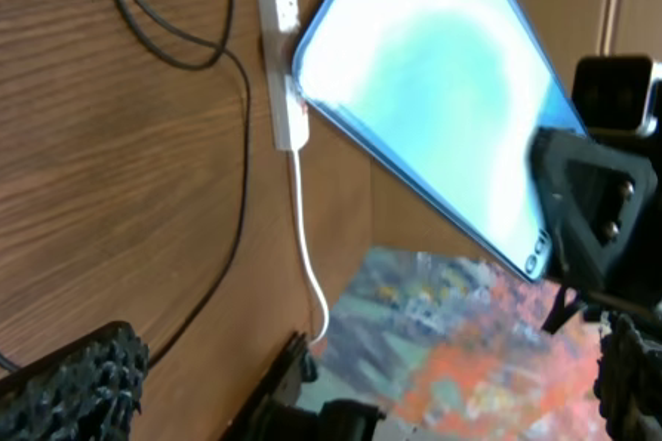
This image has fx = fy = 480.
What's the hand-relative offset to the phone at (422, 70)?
0.014 m right; 0.039 m up; 0.067 m forward.

